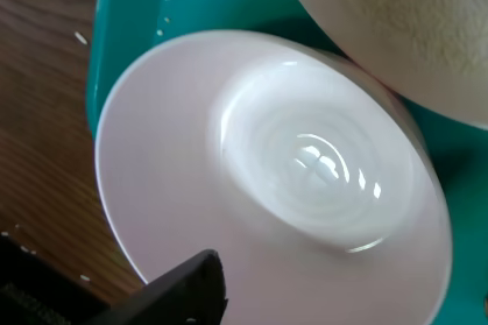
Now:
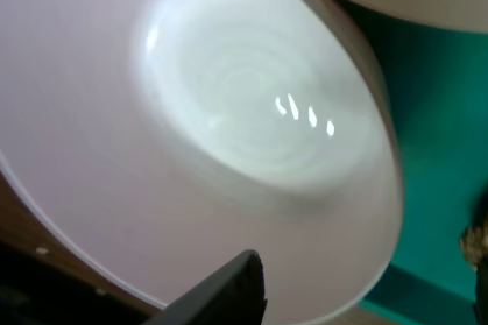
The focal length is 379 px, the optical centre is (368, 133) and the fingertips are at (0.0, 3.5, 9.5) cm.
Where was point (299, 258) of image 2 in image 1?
[342, 306]
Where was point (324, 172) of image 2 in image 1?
[367, 230]
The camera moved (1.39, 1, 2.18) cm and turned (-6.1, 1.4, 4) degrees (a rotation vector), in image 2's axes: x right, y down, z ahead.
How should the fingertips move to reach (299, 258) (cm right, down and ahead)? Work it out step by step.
Match in image 1: (342, 306)
Lens distortion: small
Without the rotation = (342, 306) rotated by (6.1, -1.4, -4) degrees = (344, 261)
Disparity in x = 344 - 299 = 45 px
Pixels from centre = 344 - 368 = -24 px
Depth = (focal length · move right - pixels from centre · move ahead) / disparity = (379 · 1.39 - (-24) · 2.18) / 45 = (526.81 - (-52.32)) / 45 = 579.13 / 45 = 12.9 cm
Right of the camera = (x - centre x) · depth / focal length = (299 - 368) · 12.9 / 379 = -2.3 cm
Down from the camera = (y - centre y) · depth / focal length = (258 - 133) · 12.9 / 379 = 4.3 cm
Offset = (right, down, depth) - fingertips = (-2.3, 4.3, 12.9) - (0.0, 3.5, 9.5) = (-2.3, 0.8, 3.4) cm
Is that point where the fingertips would close? no
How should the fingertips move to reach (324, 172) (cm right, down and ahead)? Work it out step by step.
Match in image 1: (367, 230)
Lens distortion: small
Without the rotation = (367, 230) rotated by (6.1, -1.4, -4) degrees = (363, 188)
Disparity in x = 363 - 324 = 39 px
Pixels from centre = 363 - 368 = -5 px
Depth = (focal length · move right - pixels from centre · move ahead) / disparity = (379 · 1.39 - (-5) · 2.18) / 39 = (526.81 - (-10.9)) / 39 = 537.71 / 39 = 13.8 cm
Right of the camera = (x - centre x) · depth / focal length = (324 - 368) · 13.8 / 379 = -1.6 cm
Down from the camera = (y - centre y) · depth / focal length = (172 - 133) · 13.8 / 379 = 1.4 cm
Offset = (right, down, depth) - fingertips = (-1.6, 1.4, 13.8) - (0.0, 3.5, 9.5) = (-1.6, -2.1, 4.3) cm
Is that point where the fingertips would close? no
